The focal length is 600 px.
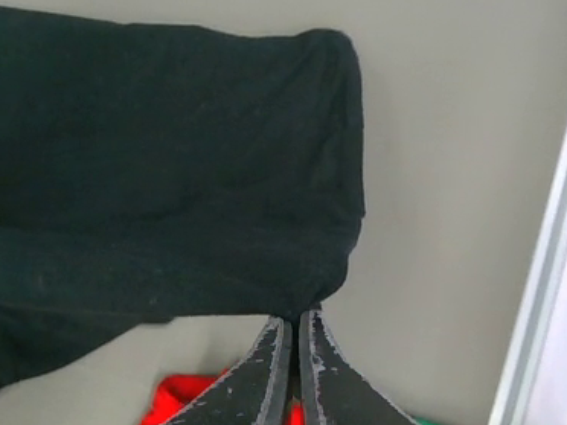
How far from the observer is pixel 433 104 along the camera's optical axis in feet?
1.48

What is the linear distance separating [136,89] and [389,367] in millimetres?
255

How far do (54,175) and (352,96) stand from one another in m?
0.21

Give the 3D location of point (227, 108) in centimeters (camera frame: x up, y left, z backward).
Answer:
(7.0, 3.7, -41.0)

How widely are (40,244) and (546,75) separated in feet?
1.30

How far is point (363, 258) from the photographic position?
1.392ft

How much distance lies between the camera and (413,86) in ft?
1.48

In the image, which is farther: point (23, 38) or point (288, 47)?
point (288, 47)

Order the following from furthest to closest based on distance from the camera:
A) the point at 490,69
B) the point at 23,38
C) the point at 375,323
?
the point at 490,69
the point at 375,323
the point at 23,38

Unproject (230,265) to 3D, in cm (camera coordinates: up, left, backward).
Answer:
(-3.3, 3.2, -36.7)

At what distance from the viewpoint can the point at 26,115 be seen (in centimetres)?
38.3

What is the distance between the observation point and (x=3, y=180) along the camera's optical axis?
37.9 cm

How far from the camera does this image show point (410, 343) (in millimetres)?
425

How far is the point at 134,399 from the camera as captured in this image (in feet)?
1.25

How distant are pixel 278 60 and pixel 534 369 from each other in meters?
0.32

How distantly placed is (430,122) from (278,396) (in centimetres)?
38.9

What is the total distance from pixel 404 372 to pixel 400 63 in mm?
229

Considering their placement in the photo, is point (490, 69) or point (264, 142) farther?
point (490, 69)

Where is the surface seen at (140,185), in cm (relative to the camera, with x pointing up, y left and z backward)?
(1.7, 9.1, -39.1)

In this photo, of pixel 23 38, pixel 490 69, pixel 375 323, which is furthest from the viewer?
pixel 490 69

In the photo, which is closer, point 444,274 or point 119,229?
point 119,229

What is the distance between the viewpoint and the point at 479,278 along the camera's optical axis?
44.3 centimetres

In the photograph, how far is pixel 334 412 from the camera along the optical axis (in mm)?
82
